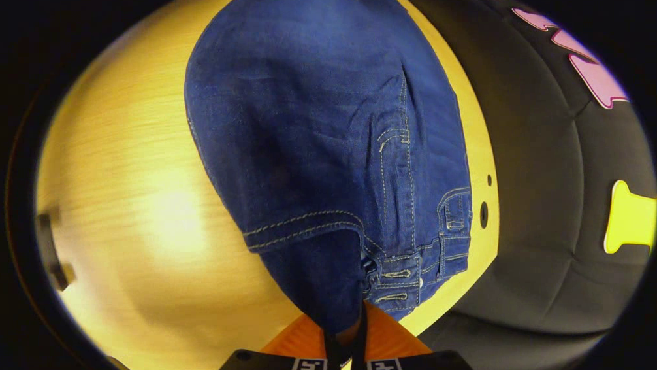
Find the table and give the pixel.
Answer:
(133, 230)

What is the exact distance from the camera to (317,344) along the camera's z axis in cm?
6.9

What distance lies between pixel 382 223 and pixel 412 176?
0.06m

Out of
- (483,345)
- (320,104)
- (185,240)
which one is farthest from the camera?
(483,345)

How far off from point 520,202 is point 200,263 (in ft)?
2.00

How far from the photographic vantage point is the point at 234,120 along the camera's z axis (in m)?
0.11

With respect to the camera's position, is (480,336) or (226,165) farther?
(480,336)

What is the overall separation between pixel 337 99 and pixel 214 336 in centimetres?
21.2

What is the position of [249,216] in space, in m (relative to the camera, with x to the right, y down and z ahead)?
(-0.042, 0.018, 0.104)

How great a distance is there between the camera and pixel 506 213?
1.319 ft

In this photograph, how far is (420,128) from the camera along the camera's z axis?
205mm

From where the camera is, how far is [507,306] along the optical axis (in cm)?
36.1

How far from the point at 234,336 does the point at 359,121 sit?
203 mm

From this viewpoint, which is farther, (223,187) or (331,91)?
(331,91)

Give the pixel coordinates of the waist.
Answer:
[421, 270]

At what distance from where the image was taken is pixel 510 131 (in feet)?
1.15

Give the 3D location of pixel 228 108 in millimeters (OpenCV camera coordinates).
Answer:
(-58, -52, 106)

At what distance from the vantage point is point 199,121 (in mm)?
96

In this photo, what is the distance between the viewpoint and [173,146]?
3.87 inches
